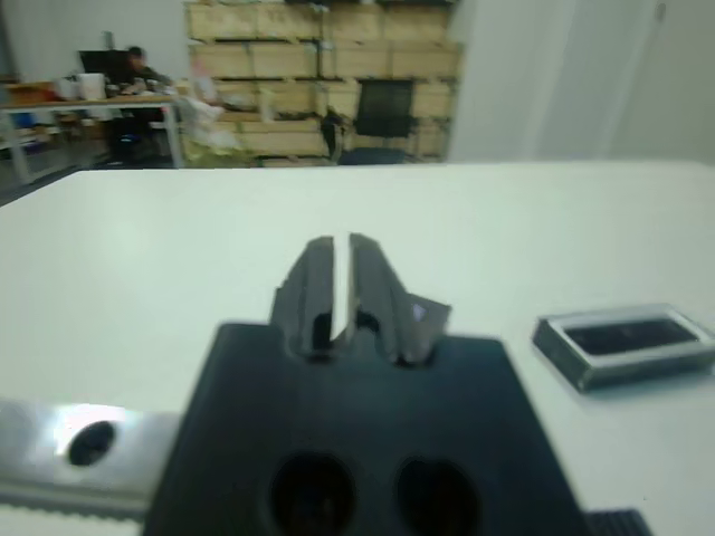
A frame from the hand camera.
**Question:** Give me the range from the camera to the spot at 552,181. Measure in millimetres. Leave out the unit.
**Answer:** 582

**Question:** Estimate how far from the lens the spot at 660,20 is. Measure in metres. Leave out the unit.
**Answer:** 1.597

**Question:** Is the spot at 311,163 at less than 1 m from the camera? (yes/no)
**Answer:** no

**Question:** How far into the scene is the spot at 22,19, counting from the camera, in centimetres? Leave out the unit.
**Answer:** 297.6

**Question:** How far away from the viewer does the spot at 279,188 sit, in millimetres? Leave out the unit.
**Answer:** 570

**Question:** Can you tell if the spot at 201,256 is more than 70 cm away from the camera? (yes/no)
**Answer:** no

